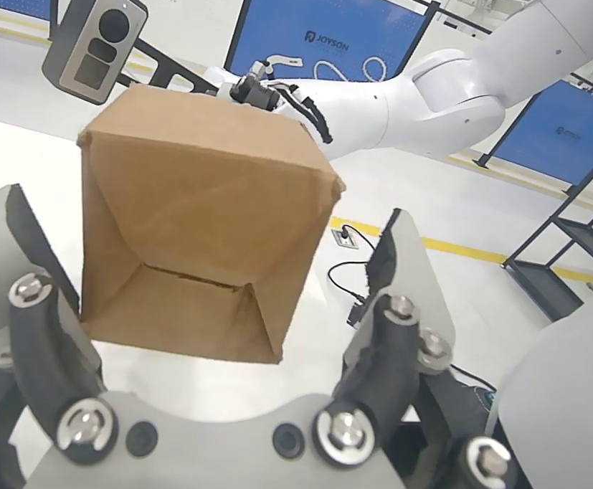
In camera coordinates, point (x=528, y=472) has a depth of 0.44 m.
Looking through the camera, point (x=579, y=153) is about 3.94 m away.
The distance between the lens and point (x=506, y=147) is 3.76 m.
